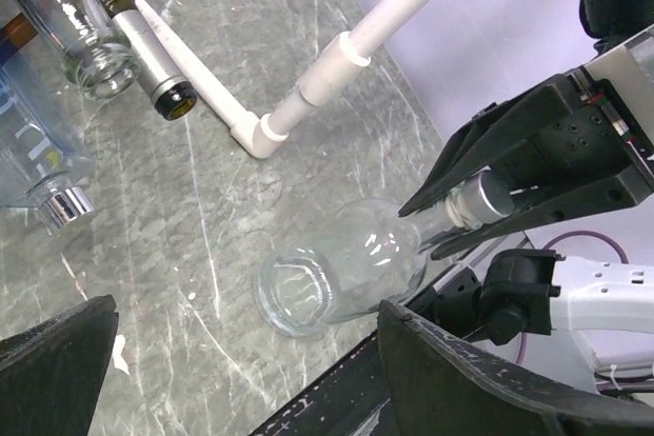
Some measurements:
Question: If the gripper's shell got scuffed by the blue bottle at column 10, row 134, which side, right or left in the camera's view, would the scuff least likely be on?
Answer: right

Question: Scanning this photo from top to bottom, which of the blue bottle at column 10, row 134 or the silver cap at column 68, row 205 do you reach last?
Answer: the silver cap

